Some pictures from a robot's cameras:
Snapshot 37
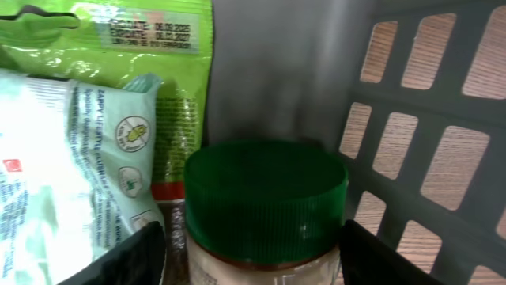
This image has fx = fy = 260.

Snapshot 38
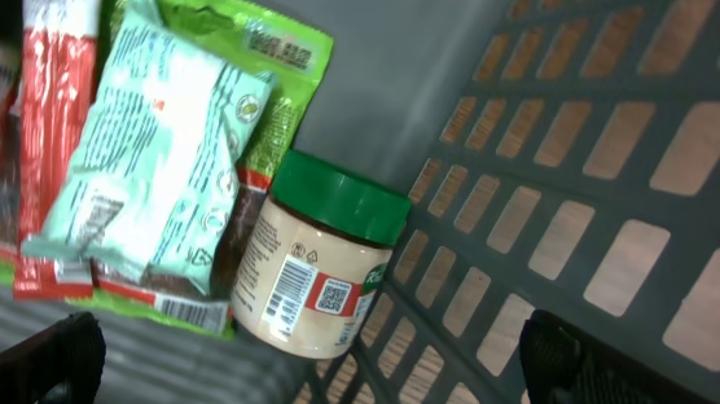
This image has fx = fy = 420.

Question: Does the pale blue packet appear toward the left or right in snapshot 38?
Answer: left

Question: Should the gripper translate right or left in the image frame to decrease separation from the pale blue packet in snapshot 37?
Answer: left

